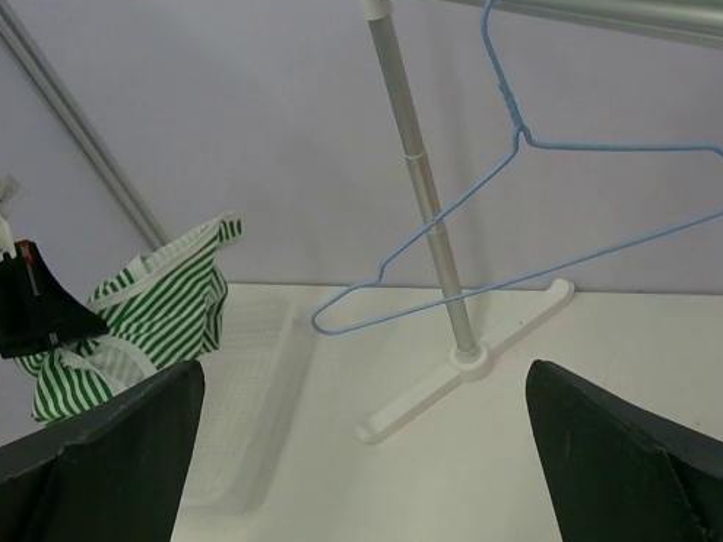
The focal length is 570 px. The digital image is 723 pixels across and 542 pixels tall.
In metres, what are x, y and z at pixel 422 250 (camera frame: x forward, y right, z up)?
(0.887, 0.095, 0.031)

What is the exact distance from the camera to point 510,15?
0.601 meters

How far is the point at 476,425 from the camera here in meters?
0.718

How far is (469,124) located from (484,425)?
0.375m

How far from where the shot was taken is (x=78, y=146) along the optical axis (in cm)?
96.2

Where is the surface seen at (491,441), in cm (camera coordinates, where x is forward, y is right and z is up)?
(69.3, 16.0, -21.1)

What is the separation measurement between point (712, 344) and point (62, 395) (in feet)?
2.416

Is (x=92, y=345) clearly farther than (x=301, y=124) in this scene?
No

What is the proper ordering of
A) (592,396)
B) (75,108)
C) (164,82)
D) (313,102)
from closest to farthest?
1. (592,396)
2. (313,102)
3. (164,82)
4. (75,108)

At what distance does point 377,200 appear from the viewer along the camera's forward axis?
33.39 inches

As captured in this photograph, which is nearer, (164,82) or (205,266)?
(205,266)

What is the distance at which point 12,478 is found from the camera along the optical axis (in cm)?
7.4

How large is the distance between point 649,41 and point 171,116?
0.646m

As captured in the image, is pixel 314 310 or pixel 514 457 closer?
pixel 514 457

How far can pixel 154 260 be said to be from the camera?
2.056ft

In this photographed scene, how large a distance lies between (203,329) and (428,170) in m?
0.306

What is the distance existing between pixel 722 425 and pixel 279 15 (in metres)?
0.694

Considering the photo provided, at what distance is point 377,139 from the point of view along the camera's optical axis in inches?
30.37

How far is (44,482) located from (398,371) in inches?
30.17

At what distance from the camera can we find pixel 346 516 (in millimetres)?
682

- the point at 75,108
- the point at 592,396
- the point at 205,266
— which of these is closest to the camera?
the point at 592,396

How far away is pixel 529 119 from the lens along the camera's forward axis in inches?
26.50

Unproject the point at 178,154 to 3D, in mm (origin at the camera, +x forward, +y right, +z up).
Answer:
(927, -292, 186)
